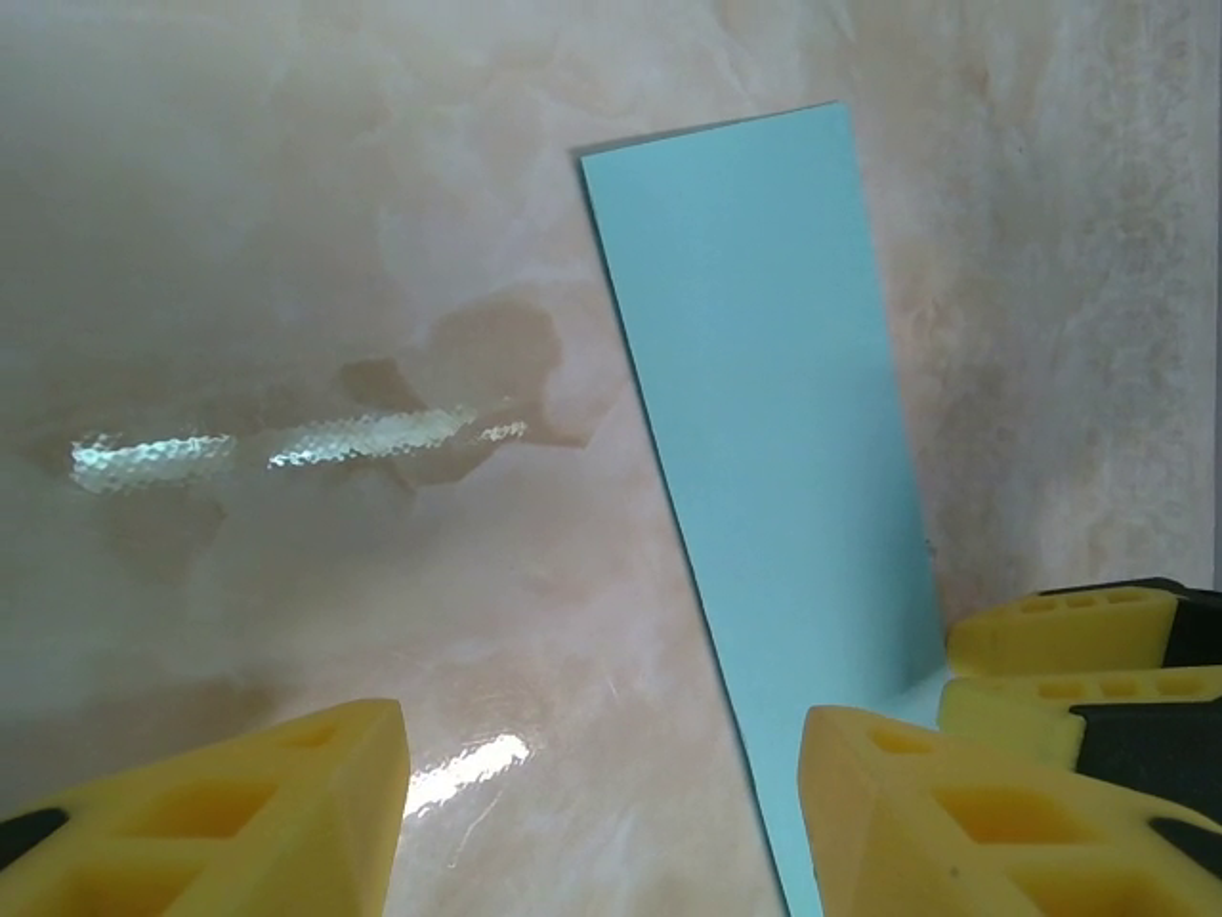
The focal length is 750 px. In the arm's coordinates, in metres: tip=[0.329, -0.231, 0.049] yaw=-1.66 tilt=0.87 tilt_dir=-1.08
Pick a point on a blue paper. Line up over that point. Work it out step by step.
Blue paper: pixel (732, 228)
Going straight down, the gripper lands at: (452, 678)
Gap right in the picture ≈ 0.067 m
Gap up in the picture ≈ 0.083 m
Picture right, in the arm's axes = (cos(yaw), sin(yaw)) = (cos(-1.66), sin(-1.66)) = (-0.089, -0.996)
Picture up, in the arm's axes = (-sin(yaw), cos(yaw)) = (0.996, -0.089)
Move = gap right × picture right + gap up × picture up = 0.067 × (-0.089, -0.996) + 0.083 × (0.996, -0.089) = (0.077, -0.074) m
New position = tip + move = (0.329, -0.231) + (0.077, -0.074) = (0.406, -0.305) m
Length of the move = √(0.077² + (-0.074)²) = 0.107 m
Already lined up (within 0.02 m)? 0.107 ≥ 0.02, so no
